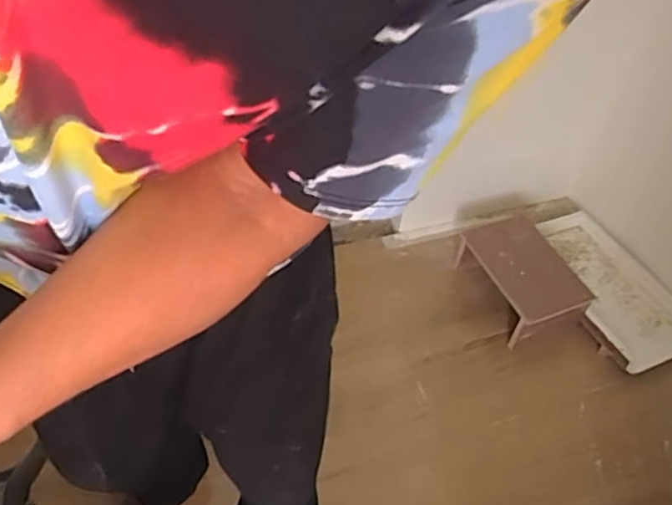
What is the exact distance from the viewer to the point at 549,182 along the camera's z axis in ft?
5.528

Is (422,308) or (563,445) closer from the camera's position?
(563,445)

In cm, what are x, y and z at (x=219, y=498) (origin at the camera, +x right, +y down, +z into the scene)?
(-21.9, 46.4, 115.5)

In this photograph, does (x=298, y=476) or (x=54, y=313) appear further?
(x=298, y=476)

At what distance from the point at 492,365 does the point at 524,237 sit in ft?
1.010

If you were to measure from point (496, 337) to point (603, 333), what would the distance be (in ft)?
0.768

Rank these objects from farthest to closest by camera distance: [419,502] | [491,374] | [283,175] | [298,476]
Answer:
[491,374]
[419,502]
[298,476]
[283,175]

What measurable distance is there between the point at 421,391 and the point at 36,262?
102.9 cm

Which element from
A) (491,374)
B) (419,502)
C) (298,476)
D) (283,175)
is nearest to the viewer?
(283,175)

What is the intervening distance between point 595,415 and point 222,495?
777 millimetres

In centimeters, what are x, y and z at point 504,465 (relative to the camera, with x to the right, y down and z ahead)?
(34.2, 43.1, 123.9)

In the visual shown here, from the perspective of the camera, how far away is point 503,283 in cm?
135.6

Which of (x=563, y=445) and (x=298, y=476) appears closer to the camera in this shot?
(x=298, y=476)

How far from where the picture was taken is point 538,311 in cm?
129.3

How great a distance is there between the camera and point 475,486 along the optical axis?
48.03 inches

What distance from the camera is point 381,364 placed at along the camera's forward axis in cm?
140.9

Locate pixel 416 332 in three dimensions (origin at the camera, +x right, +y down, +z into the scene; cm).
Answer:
(18.7, 18.4, 140.6)

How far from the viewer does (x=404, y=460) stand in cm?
125.7

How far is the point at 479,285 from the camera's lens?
1502mm

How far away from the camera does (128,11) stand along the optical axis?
0.644 ft

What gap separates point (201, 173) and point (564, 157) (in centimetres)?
157.9

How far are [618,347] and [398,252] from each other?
1.799 ft

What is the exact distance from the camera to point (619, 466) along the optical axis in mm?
1198
